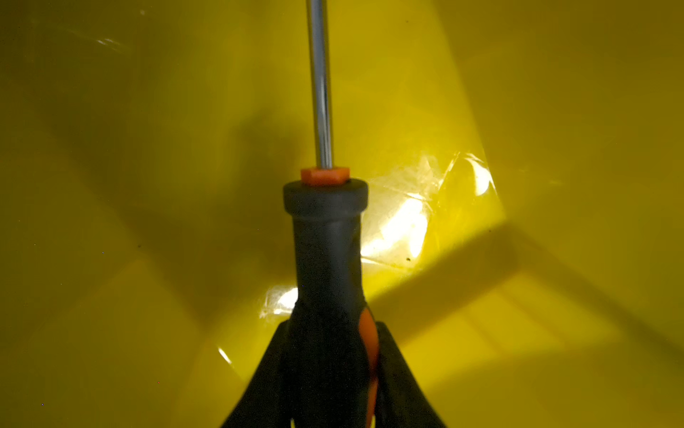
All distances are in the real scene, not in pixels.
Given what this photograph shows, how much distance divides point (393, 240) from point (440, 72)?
7.6cm

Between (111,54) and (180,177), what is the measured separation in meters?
0.050

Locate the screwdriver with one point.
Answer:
(325, 244)

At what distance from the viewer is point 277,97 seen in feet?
0.344

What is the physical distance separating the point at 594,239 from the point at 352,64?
0.356ft

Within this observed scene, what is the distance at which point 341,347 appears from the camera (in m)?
0.063

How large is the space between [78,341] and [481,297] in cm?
16.5

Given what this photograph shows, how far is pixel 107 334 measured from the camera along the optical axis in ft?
0.268

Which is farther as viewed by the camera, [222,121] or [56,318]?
[222,121]

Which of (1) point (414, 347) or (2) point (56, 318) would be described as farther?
(1) point (414, 347)

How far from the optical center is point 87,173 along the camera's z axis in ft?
0.328

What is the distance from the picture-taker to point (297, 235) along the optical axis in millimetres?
68

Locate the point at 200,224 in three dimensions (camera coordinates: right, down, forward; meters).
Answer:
(-0.064, 0.009, 0.112)

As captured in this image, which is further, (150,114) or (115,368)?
(150,114)

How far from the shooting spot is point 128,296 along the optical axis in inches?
3.70

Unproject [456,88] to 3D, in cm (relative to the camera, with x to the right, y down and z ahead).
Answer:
(5.4, -4.9, 10.8)

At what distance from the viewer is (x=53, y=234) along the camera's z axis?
80 mm

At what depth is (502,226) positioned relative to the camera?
0.125 meters
